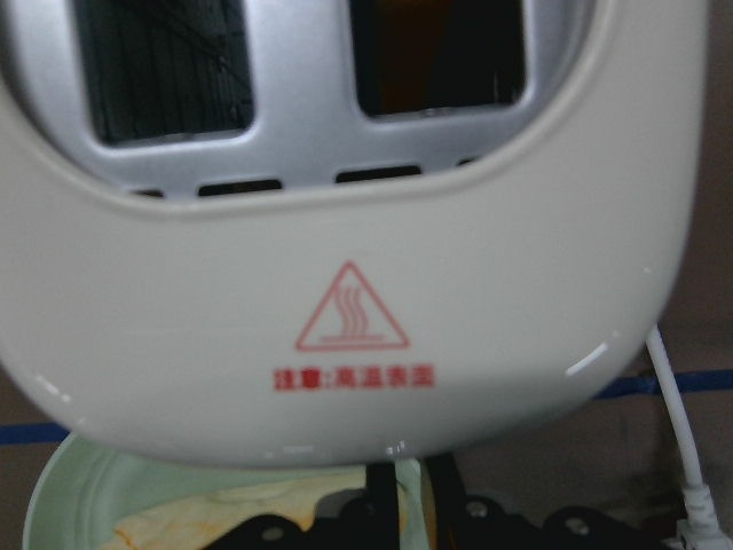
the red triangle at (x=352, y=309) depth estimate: 0.083 metres
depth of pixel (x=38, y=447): 0.260 metres
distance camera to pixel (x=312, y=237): 0.082 metres
